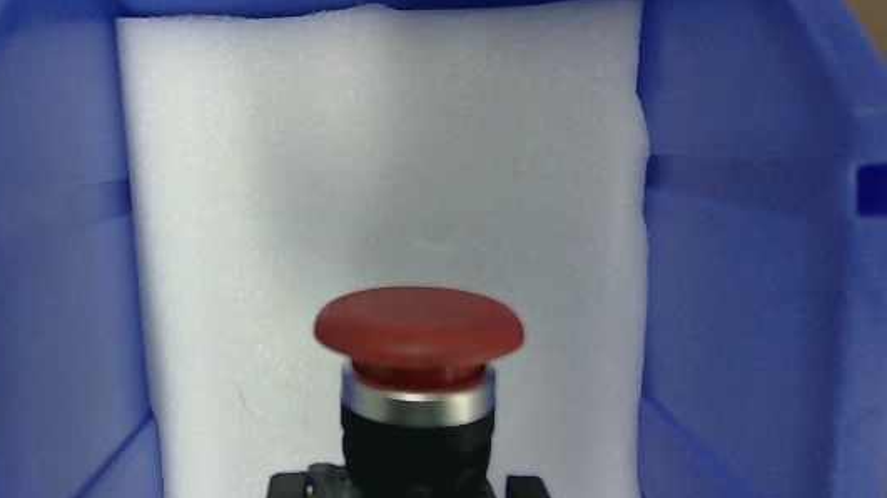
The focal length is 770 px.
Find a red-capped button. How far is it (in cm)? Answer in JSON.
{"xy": [425, 338], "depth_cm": 12.8}
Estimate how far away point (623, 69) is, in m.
0.25
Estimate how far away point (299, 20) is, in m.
0.25
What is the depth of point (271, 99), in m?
0.26
